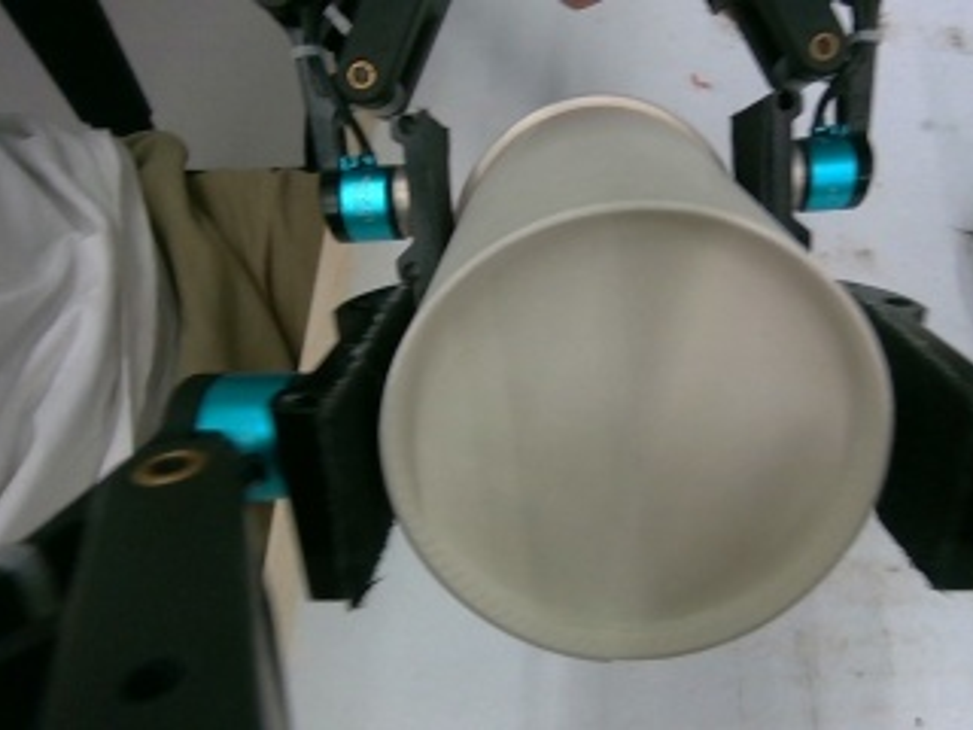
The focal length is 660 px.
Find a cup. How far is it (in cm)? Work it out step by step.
Pixel: (630, 442)
Edge pixels: (435, 570), (790, 237)
Apparent size = √((790 - 435)² + (570 - 237)²) = 487 px
Real size ≈ 5.8 cm
Depth = focal length × real size / apparent size = 660 × 5.8 / 487 = 7.9 cm
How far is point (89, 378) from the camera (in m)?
0.27
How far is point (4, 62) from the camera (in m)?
1.09
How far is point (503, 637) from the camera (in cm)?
20.8
